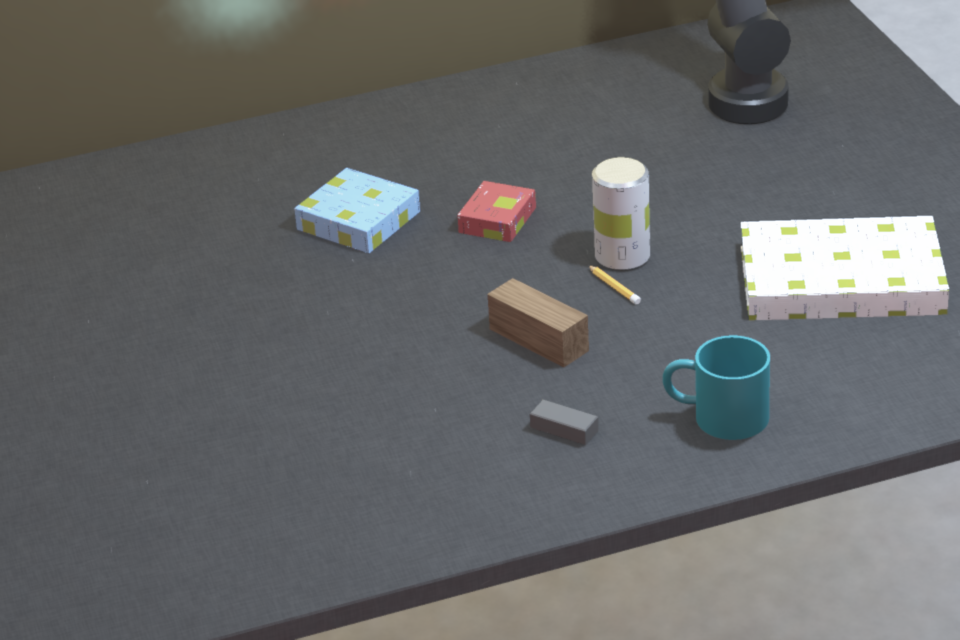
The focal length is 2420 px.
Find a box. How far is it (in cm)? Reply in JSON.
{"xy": [357, 210], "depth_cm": 296.4}
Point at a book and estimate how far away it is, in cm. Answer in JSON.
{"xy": [843, 268], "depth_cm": 279.6}
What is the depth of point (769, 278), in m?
2.79
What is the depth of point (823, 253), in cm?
282.4
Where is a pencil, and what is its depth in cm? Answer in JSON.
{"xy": [615, 285], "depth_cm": 284.2}
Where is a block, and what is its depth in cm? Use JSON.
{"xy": [538, 322], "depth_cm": 272.3}
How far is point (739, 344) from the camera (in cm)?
262.1
